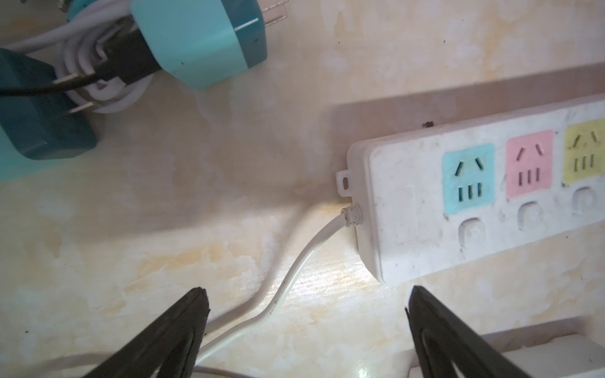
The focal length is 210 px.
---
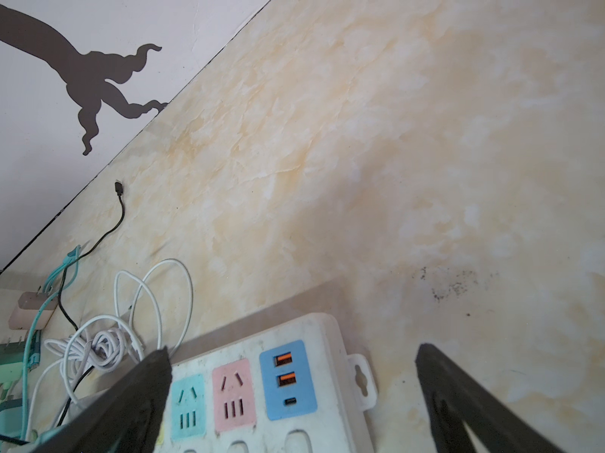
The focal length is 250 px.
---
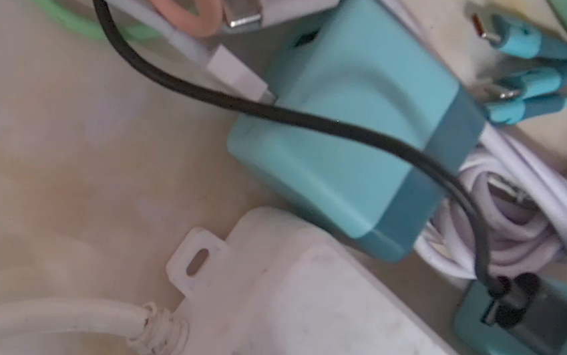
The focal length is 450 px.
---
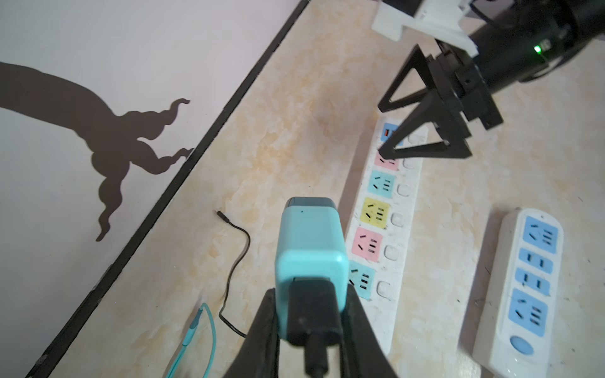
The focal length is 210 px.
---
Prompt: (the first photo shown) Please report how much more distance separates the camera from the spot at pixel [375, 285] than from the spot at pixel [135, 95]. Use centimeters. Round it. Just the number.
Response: 5

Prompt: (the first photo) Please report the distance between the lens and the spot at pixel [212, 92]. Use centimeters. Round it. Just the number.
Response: 12

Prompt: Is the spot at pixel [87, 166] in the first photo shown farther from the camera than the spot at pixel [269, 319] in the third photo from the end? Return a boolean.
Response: false

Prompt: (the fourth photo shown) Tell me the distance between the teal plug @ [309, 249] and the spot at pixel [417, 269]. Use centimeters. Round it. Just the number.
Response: 28

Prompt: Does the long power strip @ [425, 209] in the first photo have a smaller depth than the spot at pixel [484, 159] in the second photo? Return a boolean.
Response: true

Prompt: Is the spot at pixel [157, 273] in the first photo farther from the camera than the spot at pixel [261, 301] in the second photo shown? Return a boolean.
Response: false

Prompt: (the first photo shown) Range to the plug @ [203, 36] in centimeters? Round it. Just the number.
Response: 8

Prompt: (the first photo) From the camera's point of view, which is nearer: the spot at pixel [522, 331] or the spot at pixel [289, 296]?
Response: spot at pixel [289, 296]

